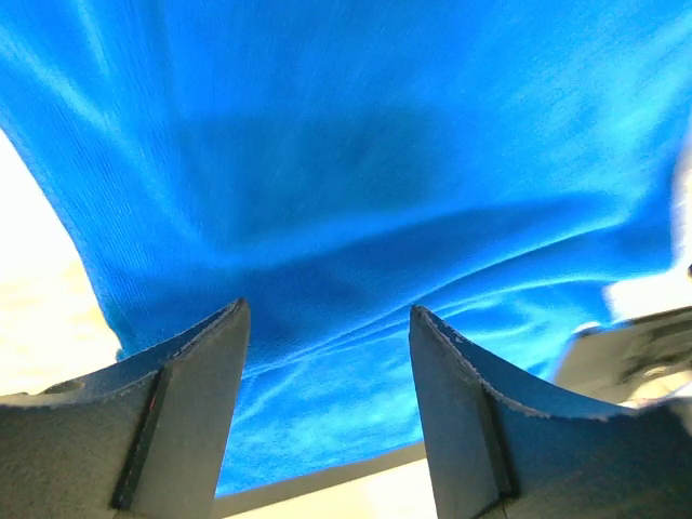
point (633, 236) camera depth ... 25.5 centimeters.
depth of point (28, 168) ... 14.1 centimeters.
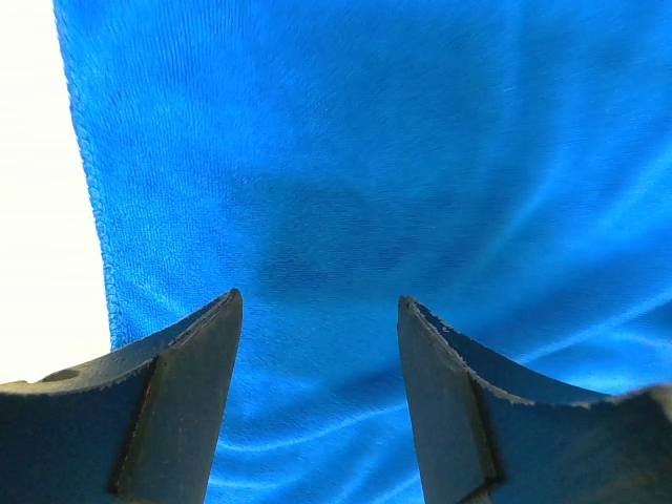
point (479, 225) camera depth ... 16.5 centimeters.
depth of point (255, 352) ... 18.4 centimeters.
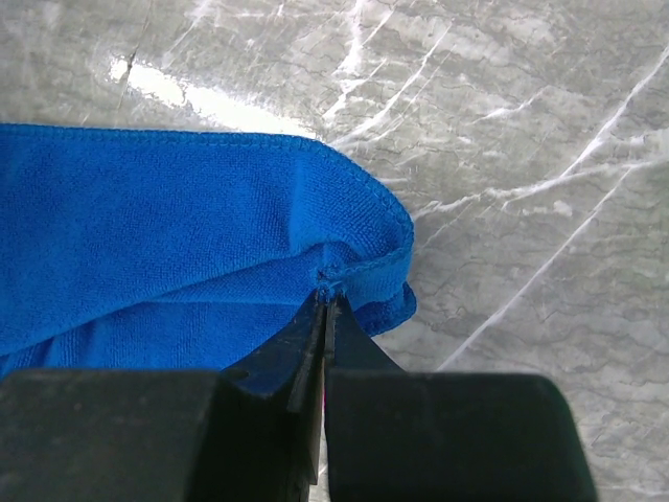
point (13, 340) camera depth ... 17.4 centimeters.
depth of point (175, 32) ... 17.4 centimeters.
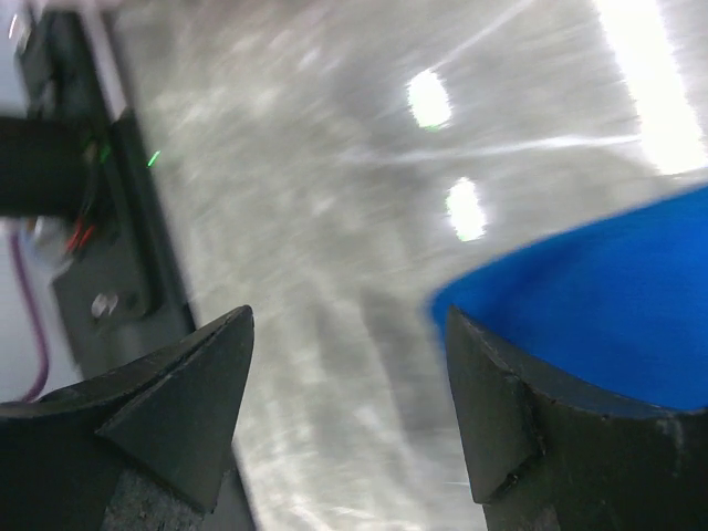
point (639, 241) camera depth ... 13.3 centimeters.
depth of point (398, 189) ... 17.5 centimeters.
